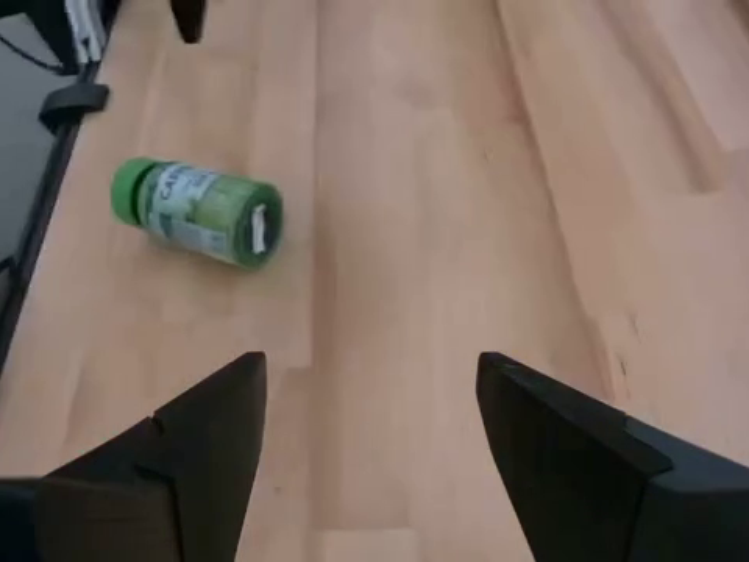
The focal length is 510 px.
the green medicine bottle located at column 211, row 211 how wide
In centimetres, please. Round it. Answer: About 4 cm.
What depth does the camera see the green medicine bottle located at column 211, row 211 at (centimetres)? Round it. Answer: Approximately 27 cm.
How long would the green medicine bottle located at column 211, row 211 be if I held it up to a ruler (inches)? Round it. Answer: Somewhere around 4 in.
